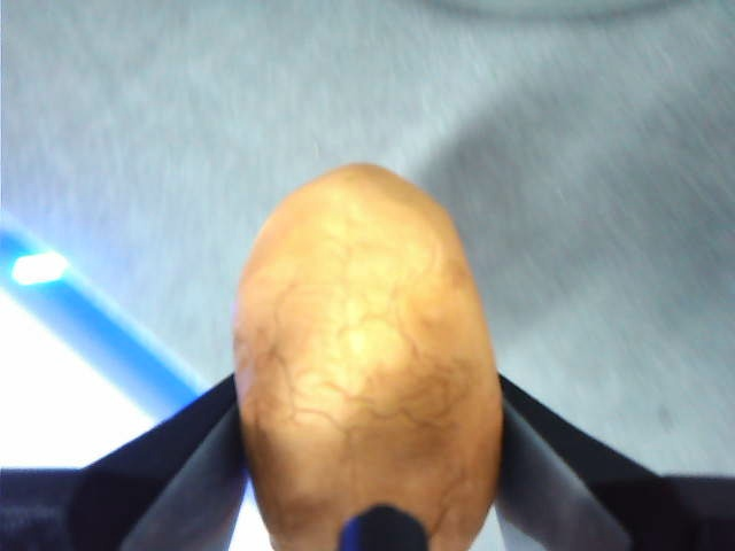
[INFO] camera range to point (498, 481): 10.8 centimeters
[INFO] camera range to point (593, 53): 19.7 centimeters
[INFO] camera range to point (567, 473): 8.4 centimeters
